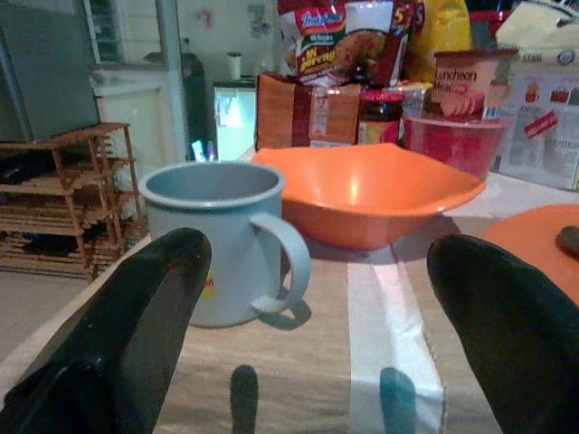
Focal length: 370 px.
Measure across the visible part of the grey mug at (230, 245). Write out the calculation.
Physical size ≈ 10.8 cm
Edge pixels: (203, 162), (254, 317)
Apparent size = √((254 − 203)² + (317 − 162)²) = 163 px
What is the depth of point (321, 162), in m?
0.392
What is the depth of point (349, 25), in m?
0.500
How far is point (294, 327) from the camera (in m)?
0.219
